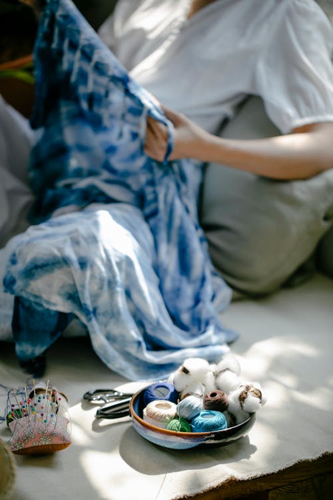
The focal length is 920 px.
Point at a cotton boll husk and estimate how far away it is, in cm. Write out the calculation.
Location: (246, 400)
Endpoints: (233, 415), (259, 384)
Apparent size = √((259 - 233)² + (415 - 384)²) = 40 px
Actual size ≈ 5.3 cm
Distance from the camera = focal length · actual size / apparent size = 920 · 5.3 / 40 = 121.9 cm
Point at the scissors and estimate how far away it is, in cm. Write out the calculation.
Location: (112, 402)
Endpoints: (83, 395), (128, 408)
Apparent size = √((128 - 83)² + (408 - 395)²) = 47 px
Actual size ≈ 6.6 cm
Distance from the camera = focal length · actual size / apparent size = 920 · 6.6 / 47 = 129.2 cm
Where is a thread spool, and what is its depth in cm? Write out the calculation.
Location: (208, 421)
Endpoints: (190, 423), (226, 419)
Apparent size = √((226 - 190)² + (423 - 419)²) = 36 px
Actual size ≈ 4.5 cm
Distance from the camera = focal length · actual size / apparent size = 920 · 4.5 / 36 = 115.0 cm
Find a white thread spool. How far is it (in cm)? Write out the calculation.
Location: (160, 413)
Endpoints: (143, 417), (176, 409)
Apparent size = √((176 - 143)² + (417 - 409)²) = 34 px
Actual size ≈ 4.4 cm
Distance from the camera = focal length · actual size / apparent size = 920 · 4.4 / 34 = 119.1 cm
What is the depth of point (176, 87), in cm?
168.9
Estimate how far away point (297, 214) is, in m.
1.60
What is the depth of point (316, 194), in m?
1.60
